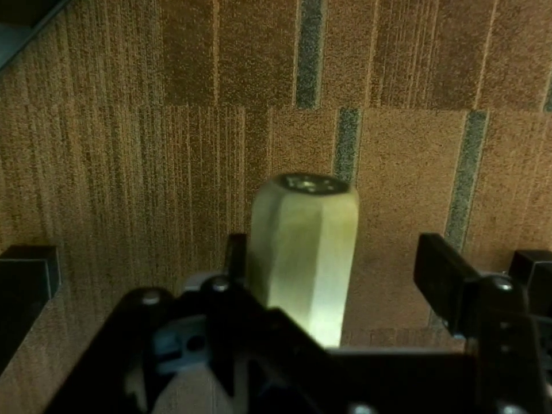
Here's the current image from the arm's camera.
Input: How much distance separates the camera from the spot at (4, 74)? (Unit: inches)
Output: about 32.5 inches
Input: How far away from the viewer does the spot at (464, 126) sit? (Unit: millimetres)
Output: about 1011 millimetres
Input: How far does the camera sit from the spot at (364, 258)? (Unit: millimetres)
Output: about 1103 millimetres
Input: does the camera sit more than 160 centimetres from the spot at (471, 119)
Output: no
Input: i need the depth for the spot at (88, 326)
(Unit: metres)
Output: about 1.044 metres
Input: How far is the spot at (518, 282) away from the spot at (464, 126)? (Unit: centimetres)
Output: about 46.9 centimetres
